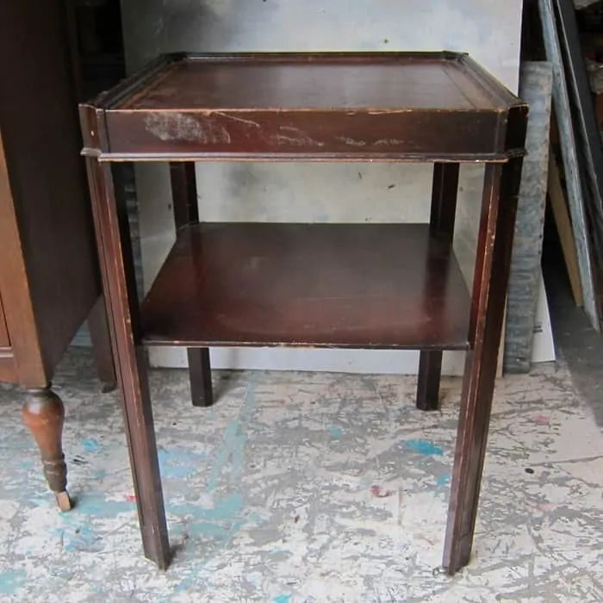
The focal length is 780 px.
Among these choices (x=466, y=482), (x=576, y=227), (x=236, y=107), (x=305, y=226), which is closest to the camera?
(x=236, y=107)

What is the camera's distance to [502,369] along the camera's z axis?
5.35 ft

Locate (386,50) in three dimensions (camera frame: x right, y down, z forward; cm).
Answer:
(15, -45, 140)

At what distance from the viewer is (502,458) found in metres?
1.38

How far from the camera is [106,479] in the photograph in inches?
52.7

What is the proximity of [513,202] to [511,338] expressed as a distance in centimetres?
77

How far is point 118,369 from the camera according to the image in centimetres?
101

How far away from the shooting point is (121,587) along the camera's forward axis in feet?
3.68

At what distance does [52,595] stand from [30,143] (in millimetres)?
646

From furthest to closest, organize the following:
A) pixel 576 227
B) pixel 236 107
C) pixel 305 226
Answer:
pixel 576 227, pixel 305 226, pixel 236 107

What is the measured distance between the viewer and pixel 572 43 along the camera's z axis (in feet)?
4.84

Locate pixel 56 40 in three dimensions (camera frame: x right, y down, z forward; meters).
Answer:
(-0.38, -0.41, 1.21)

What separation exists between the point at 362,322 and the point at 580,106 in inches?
29.5

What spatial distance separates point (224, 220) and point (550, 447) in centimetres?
75

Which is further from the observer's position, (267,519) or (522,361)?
(522,361)

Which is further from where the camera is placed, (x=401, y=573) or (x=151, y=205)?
(x=151, y=205)

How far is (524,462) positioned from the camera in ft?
4.49

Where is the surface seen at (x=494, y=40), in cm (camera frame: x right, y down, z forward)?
(34, -47, 139)

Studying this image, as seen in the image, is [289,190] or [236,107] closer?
[236,107]

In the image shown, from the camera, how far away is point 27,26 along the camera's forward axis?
3.60 feet

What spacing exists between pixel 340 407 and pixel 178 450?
12.8 inches

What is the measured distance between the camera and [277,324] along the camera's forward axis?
3.48ft

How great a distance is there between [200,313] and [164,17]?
62 cm
